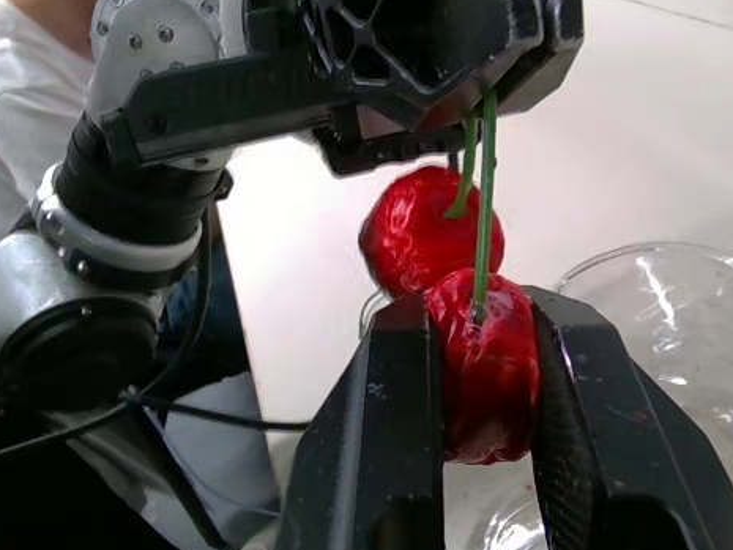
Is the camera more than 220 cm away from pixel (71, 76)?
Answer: Nope
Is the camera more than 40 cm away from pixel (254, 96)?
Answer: Nope
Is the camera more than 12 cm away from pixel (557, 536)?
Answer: Nope
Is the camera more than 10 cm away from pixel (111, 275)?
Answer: Yep
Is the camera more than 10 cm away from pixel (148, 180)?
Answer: Yep
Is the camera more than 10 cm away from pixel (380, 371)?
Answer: Nope
